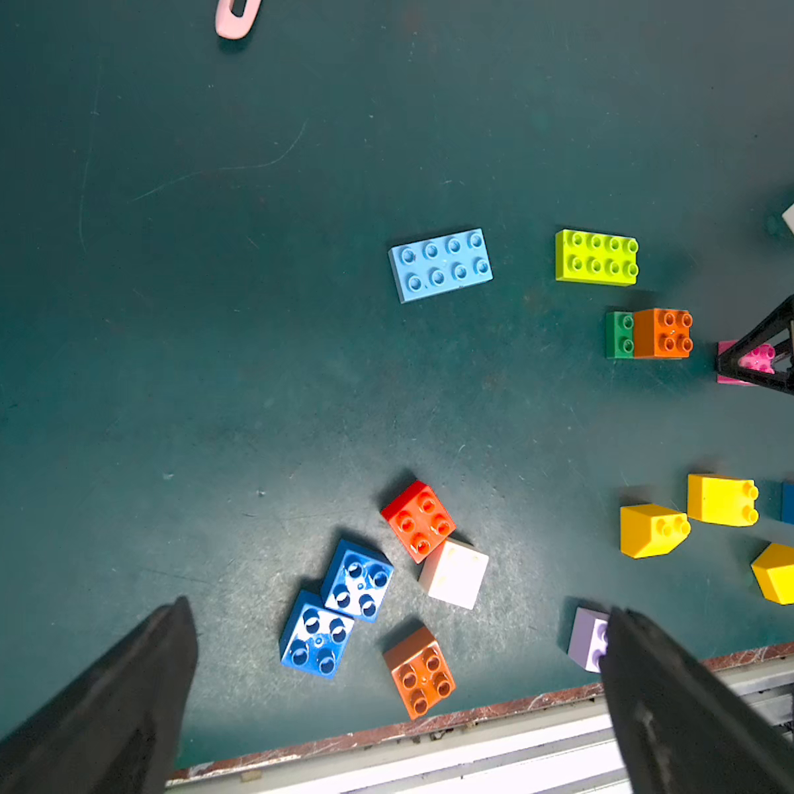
Input: If the gripper wants to line up with the orange brick at pixel (x=663, y=333), which way should it move laterally?
Output: right
Input: is the green brick at pixel (x=619, y=335) too far away for the fingertips if they can only reach 20 centimetres? Return a boolean.
Output: true
